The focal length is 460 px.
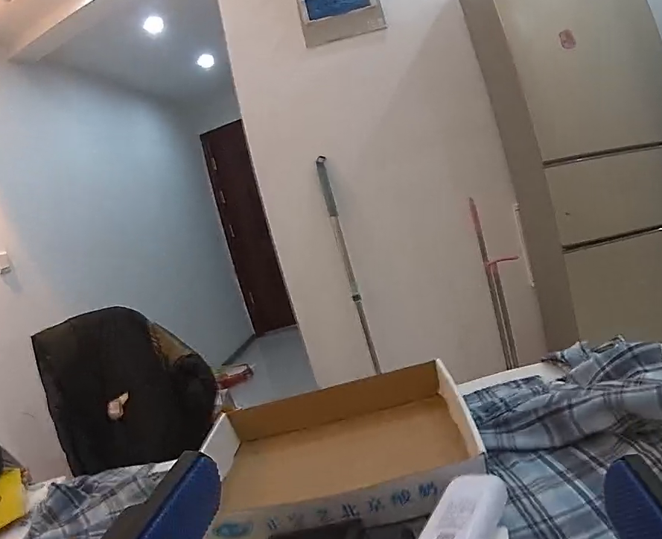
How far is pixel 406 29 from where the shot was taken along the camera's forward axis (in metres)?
1.60

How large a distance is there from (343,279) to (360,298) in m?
0.10

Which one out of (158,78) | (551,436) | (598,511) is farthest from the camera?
(158,78)

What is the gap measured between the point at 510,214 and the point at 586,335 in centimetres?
59.4

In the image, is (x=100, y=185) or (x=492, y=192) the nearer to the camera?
(x=492, y=192)

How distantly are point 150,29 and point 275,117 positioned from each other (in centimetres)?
150.1

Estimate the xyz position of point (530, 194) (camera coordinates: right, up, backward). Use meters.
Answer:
(0.633, 0.254, -1.369)

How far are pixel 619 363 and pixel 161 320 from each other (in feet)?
10.06

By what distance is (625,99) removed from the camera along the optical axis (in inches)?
41.88

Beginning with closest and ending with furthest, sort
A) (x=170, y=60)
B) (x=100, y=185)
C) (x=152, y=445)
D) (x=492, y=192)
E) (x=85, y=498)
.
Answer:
1. (x=85, y=498)
2. (x=152, y=445)
3. (x=492, y=192)
4. (x=100, y=185)
5. (x=170, y=60)

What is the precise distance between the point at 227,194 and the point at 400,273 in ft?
10.26

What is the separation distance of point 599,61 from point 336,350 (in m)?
1.40

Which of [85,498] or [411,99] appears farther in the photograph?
[411,99]

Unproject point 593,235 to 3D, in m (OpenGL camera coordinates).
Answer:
(0.736, 0.113, -1.149)

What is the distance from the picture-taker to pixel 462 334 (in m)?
1.71

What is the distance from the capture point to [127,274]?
2.78 metres

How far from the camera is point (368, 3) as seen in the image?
1604 mm

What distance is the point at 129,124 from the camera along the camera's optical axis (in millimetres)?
3165

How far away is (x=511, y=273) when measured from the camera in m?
1.64

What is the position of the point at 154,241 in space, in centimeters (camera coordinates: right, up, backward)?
(-131.3, 22.7, -322.3)

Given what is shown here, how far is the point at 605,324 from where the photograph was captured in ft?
3.86

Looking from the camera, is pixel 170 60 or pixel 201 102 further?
pixel 201 102

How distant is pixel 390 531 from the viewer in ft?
0.80
